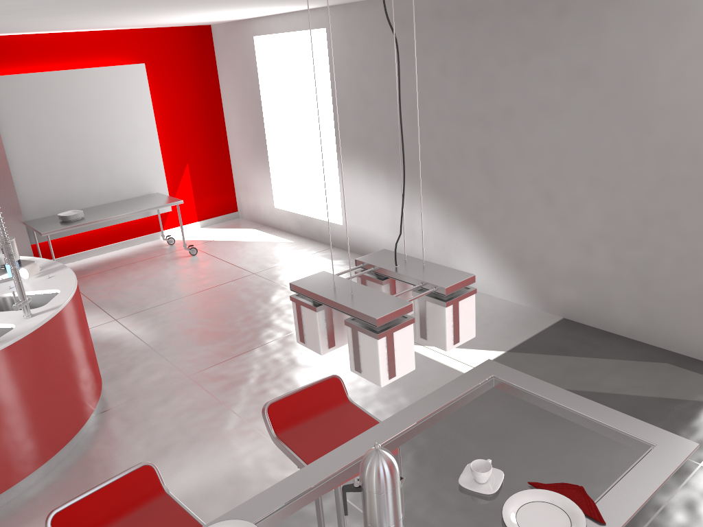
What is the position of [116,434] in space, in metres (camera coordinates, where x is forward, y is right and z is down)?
(3.91, -1.51, 1.10)

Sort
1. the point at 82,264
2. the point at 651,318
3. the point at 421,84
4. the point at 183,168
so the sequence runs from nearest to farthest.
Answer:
the point at 651,318, the point at 421,84, the point at 82,264, the point at 183,168

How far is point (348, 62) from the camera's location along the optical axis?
20.0 ft

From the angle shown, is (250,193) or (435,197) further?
(250,193)

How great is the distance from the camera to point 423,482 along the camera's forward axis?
1.81m

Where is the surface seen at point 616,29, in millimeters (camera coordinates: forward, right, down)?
(4015, 1745, -1541)

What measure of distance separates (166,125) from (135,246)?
63.1 inches

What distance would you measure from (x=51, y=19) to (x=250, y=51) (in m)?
2.83

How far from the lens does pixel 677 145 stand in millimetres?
3925

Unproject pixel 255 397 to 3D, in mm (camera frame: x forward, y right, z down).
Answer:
(4189, -659, 923)

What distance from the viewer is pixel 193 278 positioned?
6.53 meters

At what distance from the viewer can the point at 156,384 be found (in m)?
4.46

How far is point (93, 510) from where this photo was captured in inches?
82.3

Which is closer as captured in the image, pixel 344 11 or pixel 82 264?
pixel 344 11

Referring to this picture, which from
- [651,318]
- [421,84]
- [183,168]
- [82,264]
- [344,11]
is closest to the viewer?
[651,318]

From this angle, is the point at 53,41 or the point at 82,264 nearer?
the point at 53,41

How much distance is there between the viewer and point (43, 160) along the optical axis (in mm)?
6698

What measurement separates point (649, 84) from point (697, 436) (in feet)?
7.20

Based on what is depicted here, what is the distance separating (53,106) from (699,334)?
6.54 m

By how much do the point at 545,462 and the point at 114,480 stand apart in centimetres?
147

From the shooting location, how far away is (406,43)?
5436 millimetres

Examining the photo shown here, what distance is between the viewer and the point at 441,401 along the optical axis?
2198 mm

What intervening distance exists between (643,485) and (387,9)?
15.8 ft
